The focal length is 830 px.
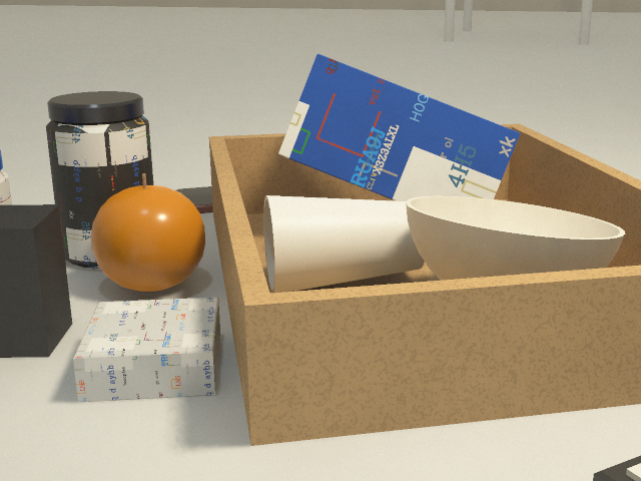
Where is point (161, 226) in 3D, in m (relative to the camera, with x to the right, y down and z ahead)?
(-0.108, -0.009, 0.571)

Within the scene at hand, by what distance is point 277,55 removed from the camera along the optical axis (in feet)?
6.871

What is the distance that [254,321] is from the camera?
15.45 inches

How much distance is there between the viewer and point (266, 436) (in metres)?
0.413

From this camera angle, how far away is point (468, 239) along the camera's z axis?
470 mm

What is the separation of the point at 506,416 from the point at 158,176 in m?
0.591

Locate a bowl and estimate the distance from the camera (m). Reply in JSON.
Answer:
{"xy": [504, 249], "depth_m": 0.462}

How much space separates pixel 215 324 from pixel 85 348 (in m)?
0.074

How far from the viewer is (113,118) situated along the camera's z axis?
619 mm

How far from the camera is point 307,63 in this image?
1.929m

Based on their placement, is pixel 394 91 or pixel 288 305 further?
pixel 394 91

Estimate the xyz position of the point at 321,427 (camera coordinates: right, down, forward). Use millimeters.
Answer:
(0, 93, 417)

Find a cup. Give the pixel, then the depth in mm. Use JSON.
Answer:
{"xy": [335, 241], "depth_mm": 563}

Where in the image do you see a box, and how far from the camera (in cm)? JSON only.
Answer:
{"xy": [149, 350], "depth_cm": 45.4}

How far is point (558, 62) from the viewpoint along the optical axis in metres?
1.914

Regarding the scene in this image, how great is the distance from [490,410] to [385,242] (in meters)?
0.172

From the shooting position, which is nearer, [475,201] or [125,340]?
[125,340]

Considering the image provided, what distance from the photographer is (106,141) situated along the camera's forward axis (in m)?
0.618

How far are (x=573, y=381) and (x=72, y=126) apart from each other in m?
0.396

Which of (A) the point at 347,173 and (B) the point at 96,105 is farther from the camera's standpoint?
(A) the point at 347,173
